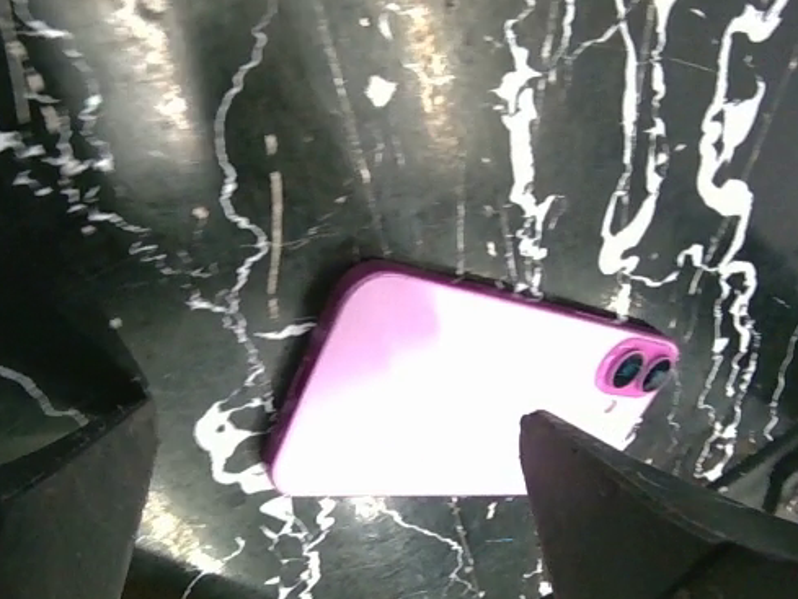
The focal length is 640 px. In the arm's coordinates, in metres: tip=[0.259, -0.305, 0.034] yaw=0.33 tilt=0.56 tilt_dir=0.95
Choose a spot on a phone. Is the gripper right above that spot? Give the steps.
Phone: pixel (457, 384)
Where the gripper would land: (310, 387)
Offset right in the image: about 0.045 m
Offset up in the image: about -0.012 m
Image right, in the arm's axes = (cos(yaw), sin(yaw)) = (cos(0.33), sin(0.33)) = (0.946, 0.324)
Image up, in the arm's axes = (-sin(yaw), cos(yaw)) = (-0.324, 0.946)
Move = offset right * image right + offset up * image up = 0.045 * (0.946, 0.324) + (-0.012) * (-0.324, 0.946) = (0.046, 0.003) m
Goal = tip + move = (0.259, -0.305) + (0.046, 0.003) = (0.305, -0.302) m
Distance to move = sqrt(0.046^2 + 0.003^2) = 0.046 m
Lined up (within 0.02 m)? 0.046 >= 0.02, so no
